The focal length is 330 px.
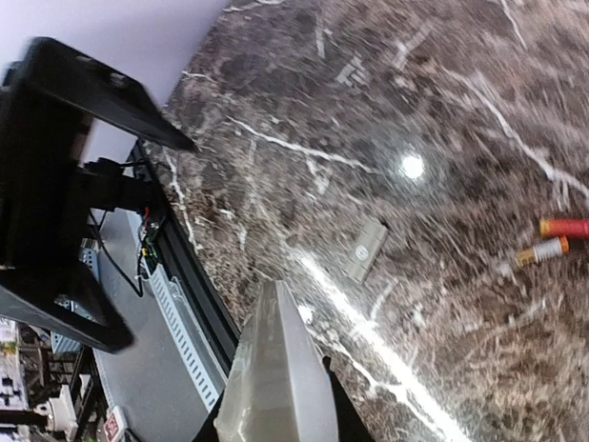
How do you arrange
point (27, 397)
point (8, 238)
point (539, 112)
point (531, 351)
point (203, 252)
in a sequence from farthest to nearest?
point (27, 397) > point (203, 252) > point (539, 112) > point (531, 351) > point (8, 238)

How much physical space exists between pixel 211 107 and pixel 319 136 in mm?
252

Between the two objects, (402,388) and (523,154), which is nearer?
(523,154)

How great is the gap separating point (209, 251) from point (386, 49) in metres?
0.340

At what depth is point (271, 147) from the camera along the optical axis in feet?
1.303

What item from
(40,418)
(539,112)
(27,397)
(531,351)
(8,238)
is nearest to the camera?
(8,238)

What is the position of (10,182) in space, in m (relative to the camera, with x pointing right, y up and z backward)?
(-0.121, 0.016, -0.101)

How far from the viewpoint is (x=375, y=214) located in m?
0.292

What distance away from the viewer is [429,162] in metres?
0.267

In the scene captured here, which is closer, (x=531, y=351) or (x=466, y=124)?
(x=531, y=351)

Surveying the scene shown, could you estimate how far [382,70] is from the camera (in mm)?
313

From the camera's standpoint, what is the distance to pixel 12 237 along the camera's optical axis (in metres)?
0.113

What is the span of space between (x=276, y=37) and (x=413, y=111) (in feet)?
0.884

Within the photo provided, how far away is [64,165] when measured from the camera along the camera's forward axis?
13.1 cm

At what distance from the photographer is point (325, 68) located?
364mm

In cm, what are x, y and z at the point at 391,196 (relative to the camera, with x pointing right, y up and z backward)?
(8.7, 2.2, -28.6)

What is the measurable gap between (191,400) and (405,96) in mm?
471

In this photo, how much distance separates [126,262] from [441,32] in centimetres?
66.2

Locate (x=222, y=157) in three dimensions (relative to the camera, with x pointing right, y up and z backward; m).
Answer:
(-0.104, 0.092, -0.459)

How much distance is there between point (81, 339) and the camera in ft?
0.346

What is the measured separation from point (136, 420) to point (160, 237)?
0.367 meters

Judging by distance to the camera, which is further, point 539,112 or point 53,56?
point 539,112

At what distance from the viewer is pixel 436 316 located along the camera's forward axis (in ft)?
0.782
